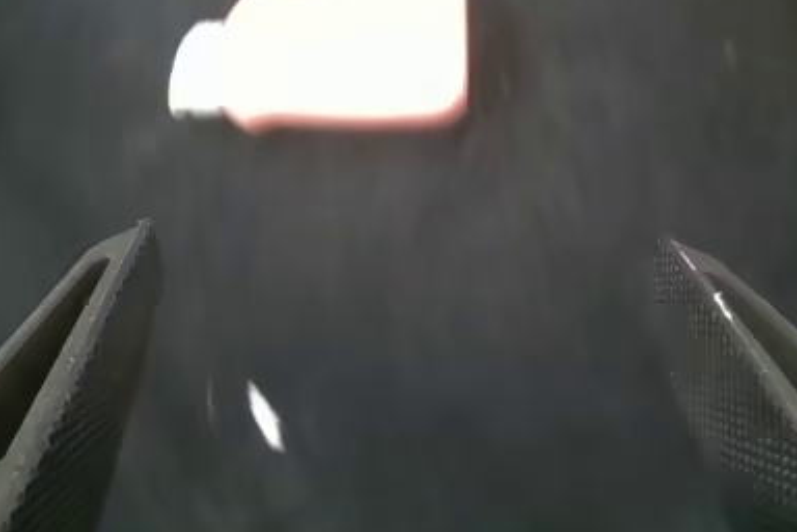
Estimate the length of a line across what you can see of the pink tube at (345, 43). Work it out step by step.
True span ≈ 11.4 cm
Edges: (181, 43), (468, 43)
Span in the image = 468 − 181 = 287 px
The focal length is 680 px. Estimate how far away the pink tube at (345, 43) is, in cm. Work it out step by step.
Distance from the camera = focal length × true span / span in the image = 680 × 11.4 / 287 = 27.0 cm
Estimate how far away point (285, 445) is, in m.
0.276
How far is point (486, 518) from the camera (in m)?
0.257
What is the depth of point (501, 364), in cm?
25.6
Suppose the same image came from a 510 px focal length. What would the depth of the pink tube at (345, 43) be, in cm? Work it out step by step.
Distance from the camera = focal length × true span / span in the image = 510 × 11.4 / 287 = 20.3 cm
